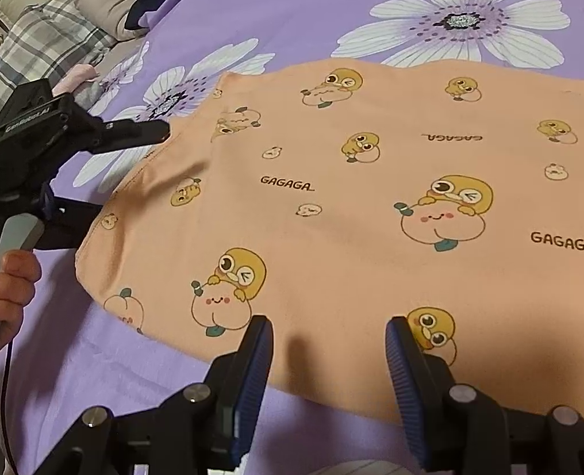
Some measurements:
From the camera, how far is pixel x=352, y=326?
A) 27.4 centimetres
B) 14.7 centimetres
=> B) 14.7 centimetres
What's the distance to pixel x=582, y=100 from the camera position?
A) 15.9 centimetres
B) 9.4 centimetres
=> A) 15.9 centimetres
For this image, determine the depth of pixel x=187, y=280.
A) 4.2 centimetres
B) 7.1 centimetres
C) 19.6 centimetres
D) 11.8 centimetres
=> C) 19.6 centimetres
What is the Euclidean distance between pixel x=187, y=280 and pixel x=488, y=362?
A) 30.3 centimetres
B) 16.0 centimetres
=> B) 16.0 centimetres
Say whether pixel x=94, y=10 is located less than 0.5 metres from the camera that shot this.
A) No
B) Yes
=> A) No
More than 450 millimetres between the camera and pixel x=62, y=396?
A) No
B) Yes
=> A) No
